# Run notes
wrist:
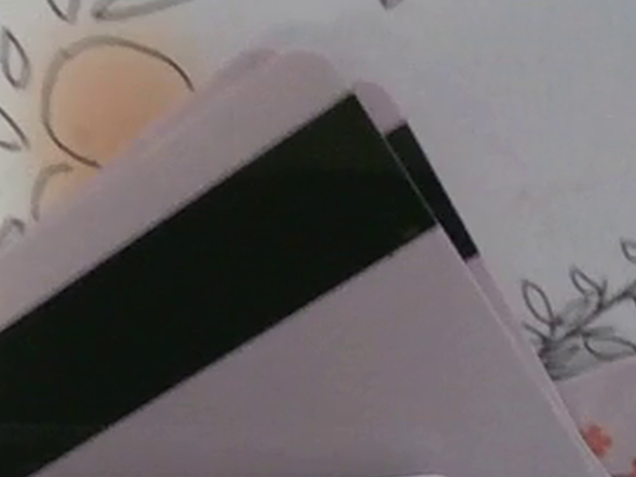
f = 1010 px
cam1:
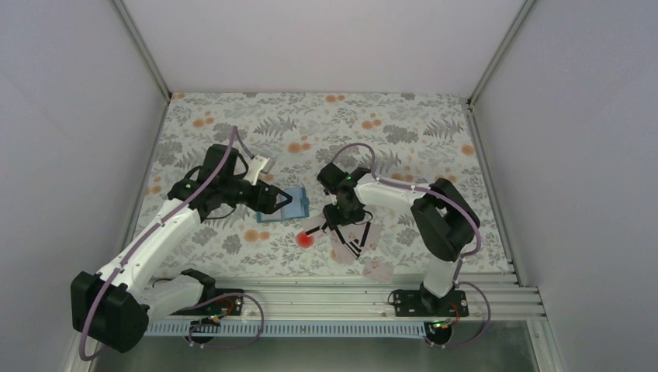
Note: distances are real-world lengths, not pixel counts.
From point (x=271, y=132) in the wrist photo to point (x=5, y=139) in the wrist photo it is 2.3cm.
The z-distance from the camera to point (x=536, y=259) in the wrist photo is 8.9cm.
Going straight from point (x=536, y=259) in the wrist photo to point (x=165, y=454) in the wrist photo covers 3.6cm.
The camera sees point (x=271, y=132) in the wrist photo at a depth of 8.2cm.
